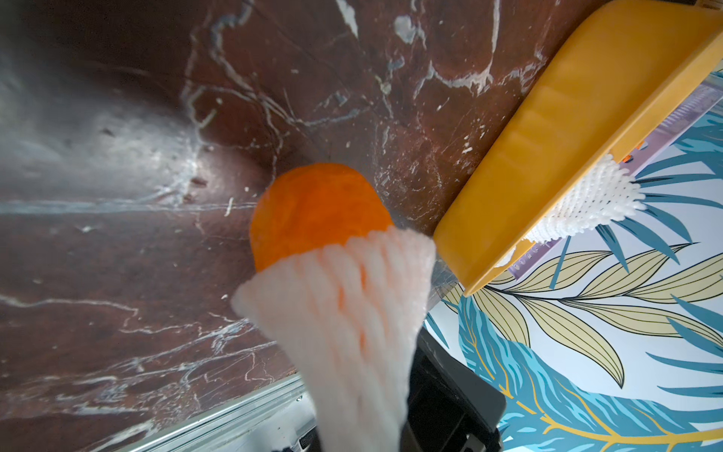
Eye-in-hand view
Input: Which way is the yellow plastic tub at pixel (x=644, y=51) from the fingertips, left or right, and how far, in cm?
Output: right by 15.6 cm
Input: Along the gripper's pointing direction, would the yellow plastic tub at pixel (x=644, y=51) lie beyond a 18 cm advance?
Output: no
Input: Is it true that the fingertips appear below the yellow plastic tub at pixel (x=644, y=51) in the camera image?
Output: yes
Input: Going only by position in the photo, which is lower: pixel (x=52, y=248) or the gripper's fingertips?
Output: the gripper's fingertips
